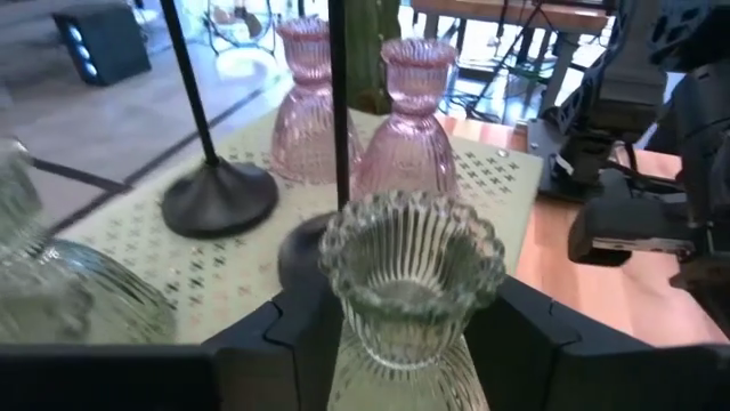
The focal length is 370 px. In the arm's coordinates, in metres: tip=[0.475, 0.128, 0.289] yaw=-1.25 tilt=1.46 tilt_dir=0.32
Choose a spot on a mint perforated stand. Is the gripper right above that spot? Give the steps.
Mint perforated stand: pixel (479, 187)
Spot straight below the gripper: (401, 274)
Error right in the image ≈ 0.065 m
Error up in the image ≈ 0.142 m
Image right, in the arm's axes = (cos(yaw), sin(yaw)) = (cos(-1.25), sin(-1.25)) = (0.315, -0.949)
Image up, in the arm's axes = (-sin(yaw), cos(yaw)) = (0.949, 0.315)
Move = error right × image right + error up × image up = 0.065 × (0.315, -0.949) + 0.142 × (0.949, 0.315) = (0.155, -0.017) m
Target = tip + move = (0.475, 0.128) + (0.155, -0.017) = (0.630, 0.111) m
Length of the move = √(0.155² + (-0.017)²) = 0.156 m
Lined up (within 0.02 m)? 0.156 ≥ 0.02, so no
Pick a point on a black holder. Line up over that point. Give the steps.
Black holder: pixel (217, 195)
Spot straight below the gripper: (401, 274)
Error right in the image ≈ -0.097 m
Error up in the image ≈ 0.103 m
Image right, in the arm's axes = (cos(yaw), sin(yaw)) = (cos(-1.25), sin(-1.25)) = (0.315, -0.949)
Image up, in the arm's axes = (-sin(yaw), cos(yaw)) = (0.949, 0.315)
Move = error right × image right + error up × image up = -0.097 × (0.315, -0.949) + 0.103 × (0.949, 0.315) = (0.067, 0.124) m
Target = tip + move = (0.475, 0.128) + (0.067, 0.124) = (0.542, 0.252) m
Length of the move = √(0.067² + 0.124²) = 0.141 m
Lined up before the move (within 0.02 m)? 0.141 ≥ 0.02, so no
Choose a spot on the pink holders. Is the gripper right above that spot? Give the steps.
Pink holders: pixel (413, 126)
Spot straight below the gripper: (401, 274)
Error right in the image ≈ 0.015 m
Error up in the image ≈ 0.112 m
Image right, in the arm's axes = (cos(yaw), sin(yaw)) = (cos(-1.25), sin(-1.25)) = (0.315, -0.949)
Image up, in the arm's axes = (-sin(yaw), cos(yaw)) = (0.949, 0.315)
Move = error right × image right + error up × image up = 0.015 × (0.315, -0.949) + 0.112 × (0.949, 0.315) = (0.111, 0.021) m
Target = tip + move = (0.475, 0.128) + (0.111, 0.021) = (0.586, 0.149) m
Length of the move = √(0.111² + 0.021²) = 0.113 m
Lined up (within 0.02 m)? 0.113 ≥ 0.02, so no
